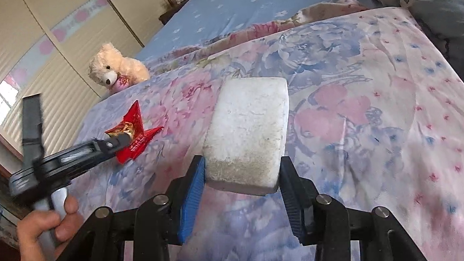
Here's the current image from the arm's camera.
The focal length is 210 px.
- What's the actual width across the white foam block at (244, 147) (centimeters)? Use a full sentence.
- The white foam block at (244, 147) is roughly 4.8 centimeters across.
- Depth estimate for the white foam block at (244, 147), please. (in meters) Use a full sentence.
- The white foam block at (244, 147) sits 0.116 meters from the camera.
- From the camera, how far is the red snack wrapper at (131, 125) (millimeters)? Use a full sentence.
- The z-distance from the camera to the red snack wrapper at (131, 125) is 264 millimeters.
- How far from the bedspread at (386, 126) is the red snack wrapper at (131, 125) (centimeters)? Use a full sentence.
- The segment joining the red snack wrapper at (131, 125) and the bedspread at (386, 126) has a length of 30.4 centimeters.
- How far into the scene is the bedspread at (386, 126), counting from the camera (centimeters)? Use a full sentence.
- Measured from the camera, the bedspread at (386, 126) is 13.6 centimeters away.
